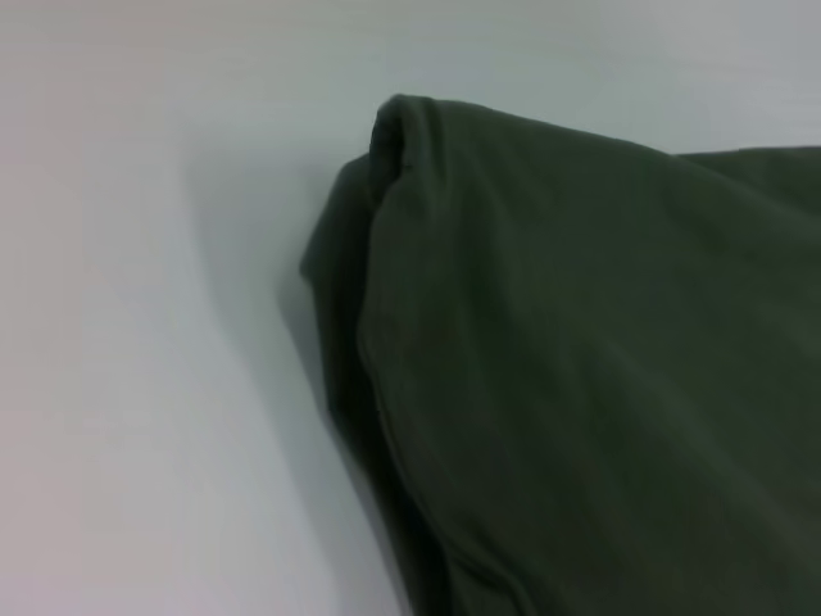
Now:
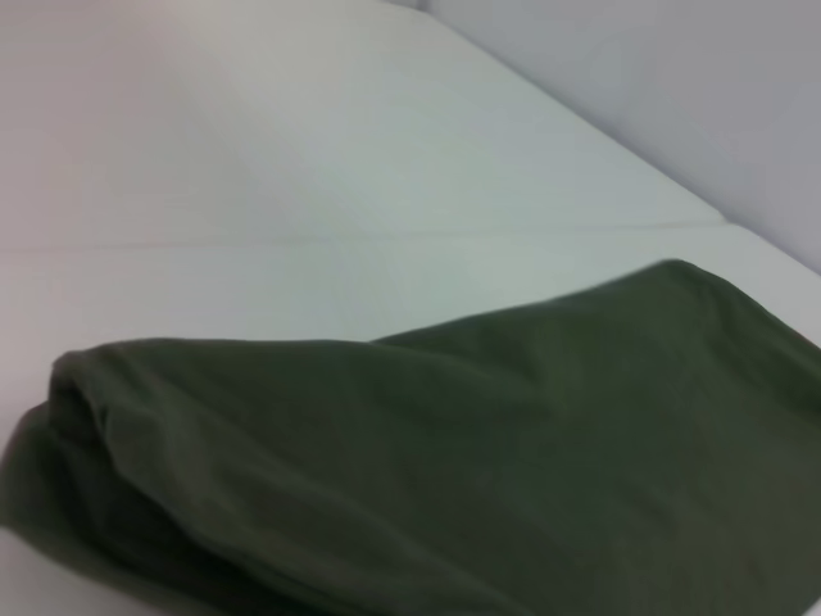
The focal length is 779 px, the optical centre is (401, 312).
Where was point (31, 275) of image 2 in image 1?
[331, 53]
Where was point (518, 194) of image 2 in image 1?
[814, 33]
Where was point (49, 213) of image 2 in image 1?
out of view
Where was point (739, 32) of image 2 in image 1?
out of view
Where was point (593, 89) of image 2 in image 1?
out of view
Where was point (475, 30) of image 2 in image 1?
out of view
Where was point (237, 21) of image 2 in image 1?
out of view
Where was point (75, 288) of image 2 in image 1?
[369, 72]
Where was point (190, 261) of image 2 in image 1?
[473, 59]
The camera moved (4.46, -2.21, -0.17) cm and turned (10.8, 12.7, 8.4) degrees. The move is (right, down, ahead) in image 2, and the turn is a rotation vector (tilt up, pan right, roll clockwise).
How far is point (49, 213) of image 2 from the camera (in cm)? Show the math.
Same point in image 1: out of view, so can't triangulate
Estimated depth ≈ 40.4 cm
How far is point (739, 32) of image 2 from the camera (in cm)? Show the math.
Same point in image 1: out of view, so can't triangulate
Estimated depth ≈ 87.3 cm
